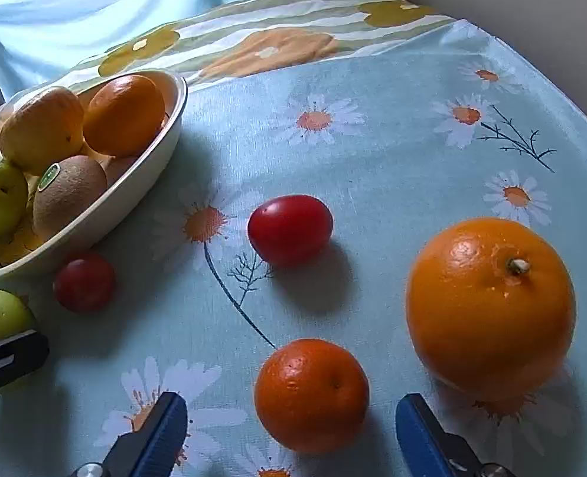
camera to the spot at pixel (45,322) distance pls It's 6.5 in away.
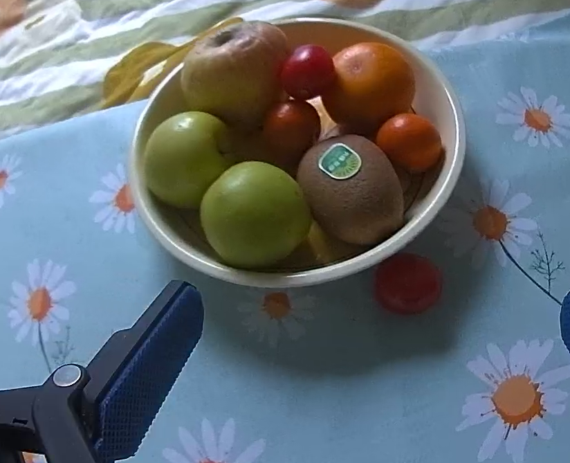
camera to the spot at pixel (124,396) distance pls It's 3.1 in away.
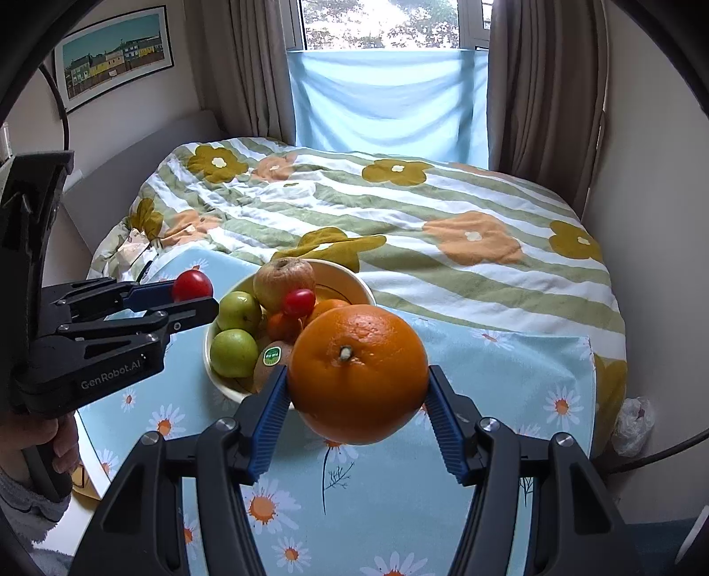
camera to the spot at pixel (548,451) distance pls It's 2.4 in away.
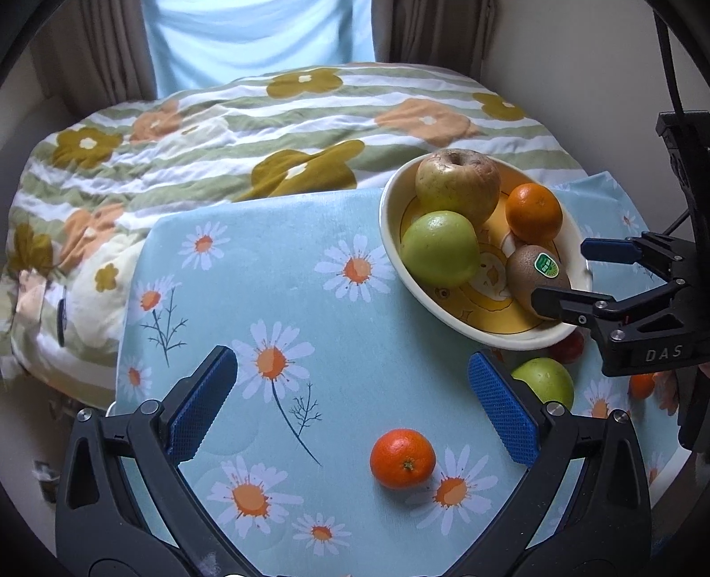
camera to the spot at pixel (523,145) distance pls It's 23.1 in away.
